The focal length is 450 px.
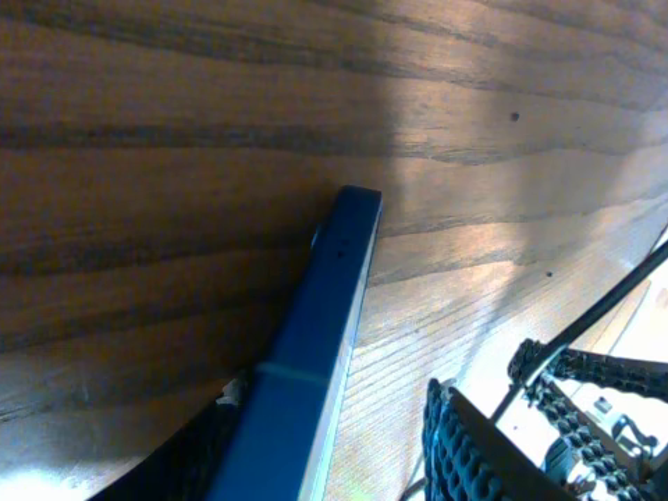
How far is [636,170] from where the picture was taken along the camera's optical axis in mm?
195

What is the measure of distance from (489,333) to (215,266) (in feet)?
0.456

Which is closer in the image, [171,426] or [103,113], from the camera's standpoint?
[103,113]

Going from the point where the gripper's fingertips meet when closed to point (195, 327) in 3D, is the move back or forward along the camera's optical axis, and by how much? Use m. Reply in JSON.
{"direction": "back", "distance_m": 0.018}

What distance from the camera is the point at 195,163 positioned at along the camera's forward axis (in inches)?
2.39

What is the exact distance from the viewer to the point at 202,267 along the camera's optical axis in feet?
0.233

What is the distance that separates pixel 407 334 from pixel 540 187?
0.061 m

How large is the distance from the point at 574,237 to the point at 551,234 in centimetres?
2.7

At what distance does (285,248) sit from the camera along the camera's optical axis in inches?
3.17

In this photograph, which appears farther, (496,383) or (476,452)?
(496,383)

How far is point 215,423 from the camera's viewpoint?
0.244ft

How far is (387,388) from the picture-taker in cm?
14.5

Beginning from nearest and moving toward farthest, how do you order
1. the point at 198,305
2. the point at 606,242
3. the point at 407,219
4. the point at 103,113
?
1. the point at 103,113
2. the point at 198,305
3. the point at 407,219
4. the point at 606,242

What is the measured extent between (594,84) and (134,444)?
0.142 m

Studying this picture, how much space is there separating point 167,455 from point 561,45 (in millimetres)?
115

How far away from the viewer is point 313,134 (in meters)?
0.071

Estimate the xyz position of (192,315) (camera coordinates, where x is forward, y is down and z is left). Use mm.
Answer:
(75, 11, 23)

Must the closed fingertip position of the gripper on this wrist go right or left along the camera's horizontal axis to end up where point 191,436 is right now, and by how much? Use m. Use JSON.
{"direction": "left", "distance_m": 0.023}

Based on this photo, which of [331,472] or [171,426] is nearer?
[171,426]

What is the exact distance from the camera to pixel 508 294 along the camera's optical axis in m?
0.171

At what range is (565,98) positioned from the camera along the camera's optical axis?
117 millimetres

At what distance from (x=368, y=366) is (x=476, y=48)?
0.085 meters

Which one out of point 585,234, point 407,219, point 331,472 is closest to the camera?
point 407,219

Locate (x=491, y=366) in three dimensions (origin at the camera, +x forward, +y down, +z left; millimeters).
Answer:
(209, 54, -74)

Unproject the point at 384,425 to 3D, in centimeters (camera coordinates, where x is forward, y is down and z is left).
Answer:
(16.1, 6.2, -1.8)

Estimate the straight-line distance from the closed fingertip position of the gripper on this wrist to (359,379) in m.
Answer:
0.033

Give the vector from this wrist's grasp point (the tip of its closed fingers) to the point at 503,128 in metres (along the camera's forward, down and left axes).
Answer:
(0.010, -0.062, -0.039)
